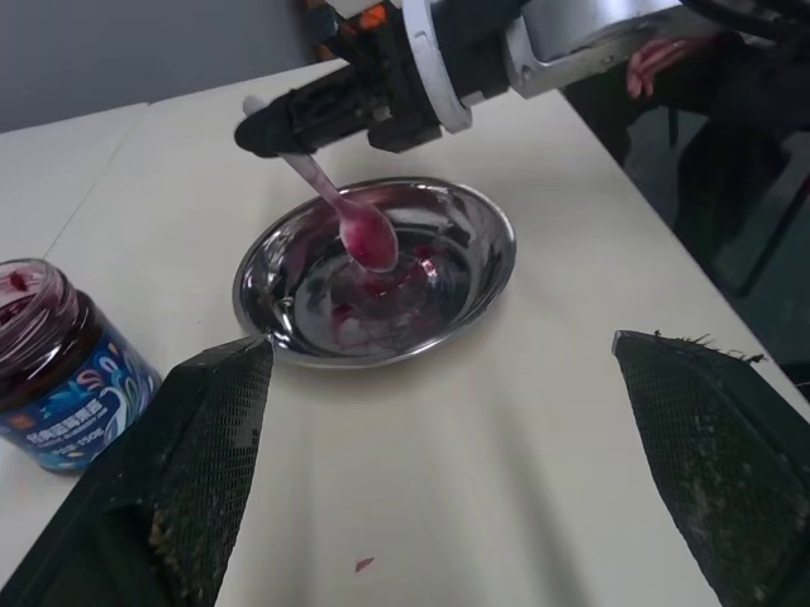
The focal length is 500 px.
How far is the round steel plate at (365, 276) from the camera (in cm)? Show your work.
Physical size ≈ 13.1 cm
Opposite edges: (241, 326), (508, 219)
Size in the image = √((508 - 241)² + (326 - 219)²) = 288 px
Distance from the camera = focal length × physical size / size in the image = 500 × 13.1 / 288 = 22.7 cm
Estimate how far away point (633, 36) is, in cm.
19.7
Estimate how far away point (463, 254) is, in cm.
25.1
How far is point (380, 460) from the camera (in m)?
0.19
